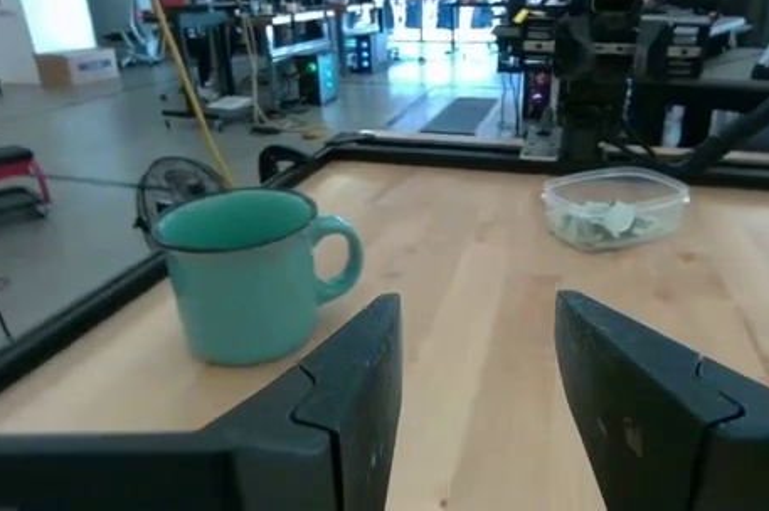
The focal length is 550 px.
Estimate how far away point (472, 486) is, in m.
0.29
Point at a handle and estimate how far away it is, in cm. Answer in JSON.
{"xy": [328, 224], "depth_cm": 40.8}
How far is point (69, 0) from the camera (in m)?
5.03
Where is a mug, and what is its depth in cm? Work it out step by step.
Location: (243, 306)
Endpoints: (176, 298), (359, 239)
Span in pixels = sqrt((359 - 176)^2 + (298 - 239)^2) = 192 px
Real span ≈ 13.6 cm
Depth = focal length * real span / span in pixels = 550 * 13.6 / 192 = 39.0 cm
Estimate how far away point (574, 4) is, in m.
0.58
